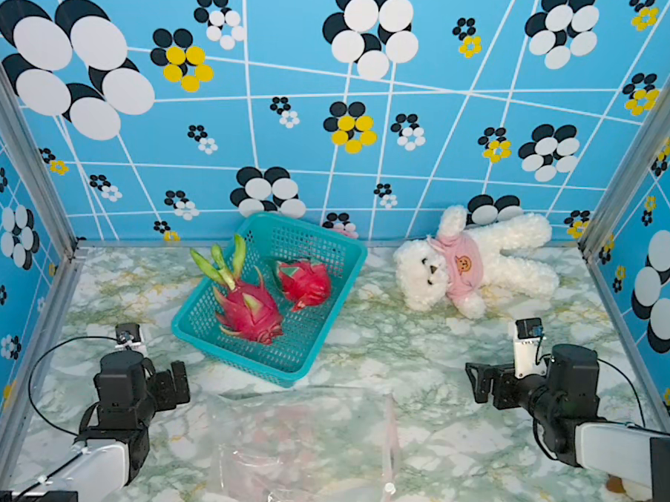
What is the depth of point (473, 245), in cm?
109.4
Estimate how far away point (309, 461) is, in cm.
91.2
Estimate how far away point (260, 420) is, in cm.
96.0
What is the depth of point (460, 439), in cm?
93.9
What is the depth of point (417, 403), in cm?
98.2
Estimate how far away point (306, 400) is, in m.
0.972
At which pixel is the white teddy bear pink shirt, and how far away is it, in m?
(464, 259), 1.078 m
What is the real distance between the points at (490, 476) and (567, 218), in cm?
63.1
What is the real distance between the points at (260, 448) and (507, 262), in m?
0.608
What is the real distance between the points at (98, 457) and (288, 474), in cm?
38.2
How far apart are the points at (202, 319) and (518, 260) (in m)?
0.637
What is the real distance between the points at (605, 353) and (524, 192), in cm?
36.2
